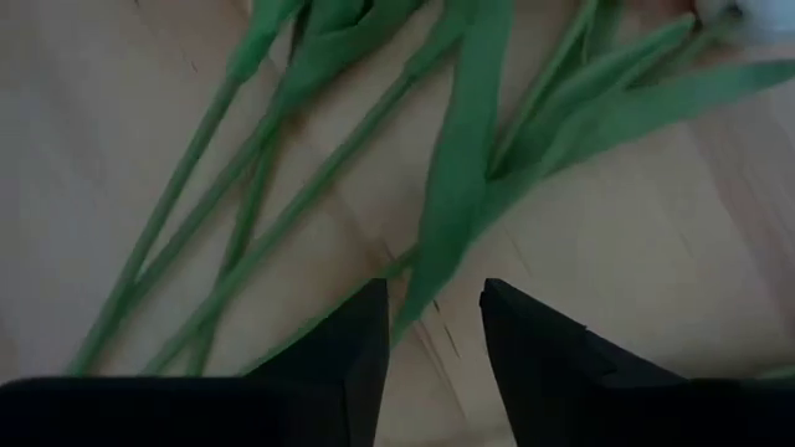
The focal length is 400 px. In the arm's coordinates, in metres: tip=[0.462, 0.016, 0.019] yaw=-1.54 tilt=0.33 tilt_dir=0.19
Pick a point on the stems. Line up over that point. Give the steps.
Stems: at (460, 212)
Where the gripper would land: (437, 278)
Offset right in the picture: about 0.007 m
Offset up in the picture: about 0.022 m
Picture right, in the arm's axes = (cos(yaw), sin(yaw)) = (cos(-1.54), sin(-1.54)) = (0.031, -1.000)
Picture up, in the arm's axes = (-sin(yaw), cos(yaw)) = (1.000, 0.031)
Move = offset right * picture right + offset up * picture up = 0.007 * (0.031, -1.000) + 0.022 * (1.000, 0.031) = (0.022, -0.006) m
Target = tip + move = (0.462, 0.016) + (0.022, -0.006) = (0.484, 0.010) m
Length of the move = sqrt(0.022^2 + (-0.006)^2) = 0.023 m
Lined up before moving (within 0.02 m)? 0.023 >= 0.02, so no
